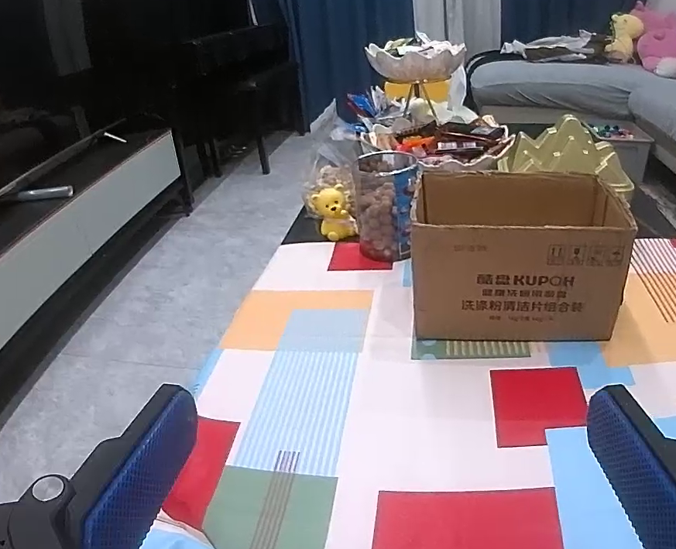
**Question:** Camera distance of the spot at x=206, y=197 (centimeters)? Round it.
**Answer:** Looks like 221 centimeters.

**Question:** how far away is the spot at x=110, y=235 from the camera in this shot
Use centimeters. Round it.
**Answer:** Approximately 152 centimeters.

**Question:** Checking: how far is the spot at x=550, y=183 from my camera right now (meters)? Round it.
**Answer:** Depth: 0.55 meters.

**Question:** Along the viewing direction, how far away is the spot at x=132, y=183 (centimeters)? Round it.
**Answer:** Looks like 162 centimeters.

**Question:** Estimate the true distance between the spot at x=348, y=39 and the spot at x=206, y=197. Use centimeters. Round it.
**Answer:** Approximately 135 centimeters.

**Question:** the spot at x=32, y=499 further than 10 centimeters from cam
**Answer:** No

